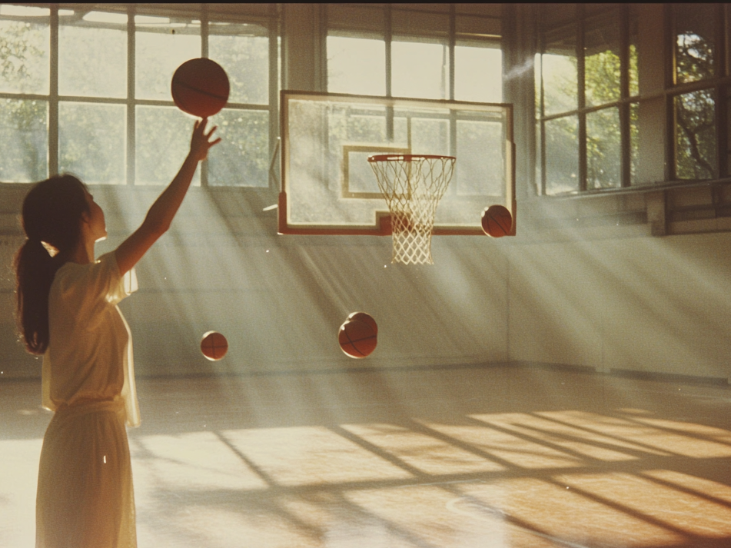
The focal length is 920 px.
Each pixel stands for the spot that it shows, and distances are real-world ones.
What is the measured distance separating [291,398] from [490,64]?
7.42m

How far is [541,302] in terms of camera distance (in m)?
15.7

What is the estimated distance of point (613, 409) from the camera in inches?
404

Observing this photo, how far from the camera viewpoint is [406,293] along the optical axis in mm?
15612

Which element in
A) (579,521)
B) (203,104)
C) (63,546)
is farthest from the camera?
(579,521)

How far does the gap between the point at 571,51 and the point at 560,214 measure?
2.70 metres

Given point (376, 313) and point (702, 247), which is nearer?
point (702, 247)

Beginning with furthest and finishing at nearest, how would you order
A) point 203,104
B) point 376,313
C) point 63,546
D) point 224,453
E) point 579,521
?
1. point 376,313
2. point 224,453
3. point 579,521
4. point 203,104
5. point 63,546

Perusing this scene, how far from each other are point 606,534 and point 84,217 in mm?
3570

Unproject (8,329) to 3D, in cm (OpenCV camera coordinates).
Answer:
(-523, 81, 1325)

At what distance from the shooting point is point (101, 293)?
87.9 inches

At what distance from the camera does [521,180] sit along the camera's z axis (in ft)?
52.5

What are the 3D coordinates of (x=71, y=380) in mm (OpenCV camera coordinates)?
(-743, 270, 2285)

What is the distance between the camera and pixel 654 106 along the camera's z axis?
44.2 feet

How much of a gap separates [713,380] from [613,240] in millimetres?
2683

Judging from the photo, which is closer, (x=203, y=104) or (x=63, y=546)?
(x=63, y=546)

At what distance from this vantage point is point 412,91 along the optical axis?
600 inches

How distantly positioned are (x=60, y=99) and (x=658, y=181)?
28.7ft

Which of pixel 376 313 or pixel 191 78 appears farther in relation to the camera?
pixel 376 313

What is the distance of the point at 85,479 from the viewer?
228cm

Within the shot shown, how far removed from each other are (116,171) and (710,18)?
8662 mm

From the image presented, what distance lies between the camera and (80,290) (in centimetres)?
222

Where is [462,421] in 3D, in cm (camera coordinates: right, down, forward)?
(99, 151, 938)
